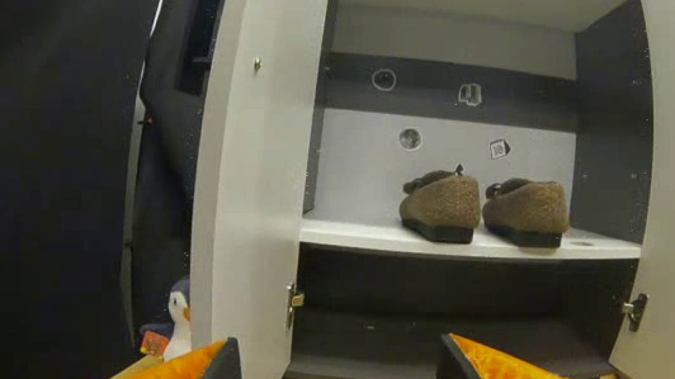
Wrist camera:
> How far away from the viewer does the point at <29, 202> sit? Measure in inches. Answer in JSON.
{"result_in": 25.6}
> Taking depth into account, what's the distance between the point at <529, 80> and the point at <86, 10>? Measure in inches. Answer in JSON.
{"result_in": 36.9}
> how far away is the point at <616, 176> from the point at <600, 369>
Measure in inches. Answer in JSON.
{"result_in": 12.9}
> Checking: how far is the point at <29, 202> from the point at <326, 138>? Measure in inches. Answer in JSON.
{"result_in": 24.5}
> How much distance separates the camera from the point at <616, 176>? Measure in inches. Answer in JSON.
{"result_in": 20.5}
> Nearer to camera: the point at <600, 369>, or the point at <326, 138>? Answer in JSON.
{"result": "point at <600, 369>"}
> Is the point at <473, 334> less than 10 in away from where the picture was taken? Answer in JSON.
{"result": false}
